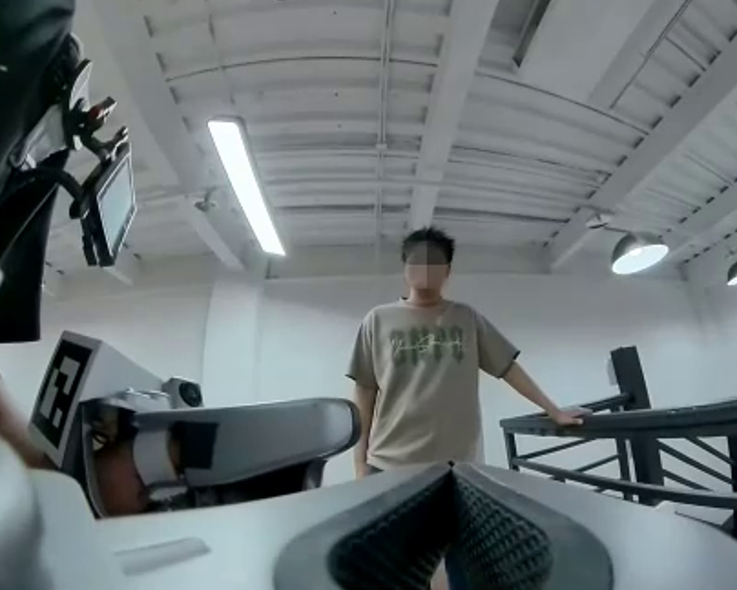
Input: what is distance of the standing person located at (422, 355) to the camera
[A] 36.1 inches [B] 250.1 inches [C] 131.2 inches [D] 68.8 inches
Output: A
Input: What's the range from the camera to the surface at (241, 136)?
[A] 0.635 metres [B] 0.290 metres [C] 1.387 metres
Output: C
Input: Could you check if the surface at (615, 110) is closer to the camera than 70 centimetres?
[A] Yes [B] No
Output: B
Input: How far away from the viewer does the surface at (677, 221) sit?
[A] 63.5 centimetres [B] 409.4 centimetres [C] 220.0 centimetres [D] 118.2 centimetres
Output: C
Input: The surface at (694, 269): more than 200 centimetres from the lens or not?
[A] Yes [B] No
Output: A
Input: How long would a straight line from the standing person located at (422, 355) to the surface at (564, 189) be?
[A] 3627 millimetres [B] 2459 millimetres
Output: B
